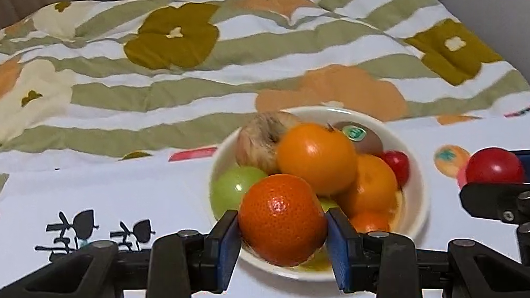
**To shift a digital zoom from framing the mandarin near 373,191 to framing the large orange near 282,221, which horizontal direction must the view pan in the image, left or right?**
Left

**In a per-half count of items, which half's total, left or right, does the reddish apple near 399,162 add to?**
Right

**Suppose the reddish apple and the large orange near 282,221 were shifted, keeping their distances from the camera, so it looked straight through both. Which would be in front, the reddish apple or the large orange near 282,221?**
The large orange

**If someone looked at this image through the back of the sheet, on which side of the reddish apple would they see the large orange near 282,221, left or right?**
Right

**When rendering a z-buffer whose values increase with distance from the camera, which has the larger value, the large orange near 282,221 or the reddish apple?**
The reddish apple

**Is the mandarin near 373,191 less or more of a hazard to an arm working on the right side of the view than to one on the left?**
More

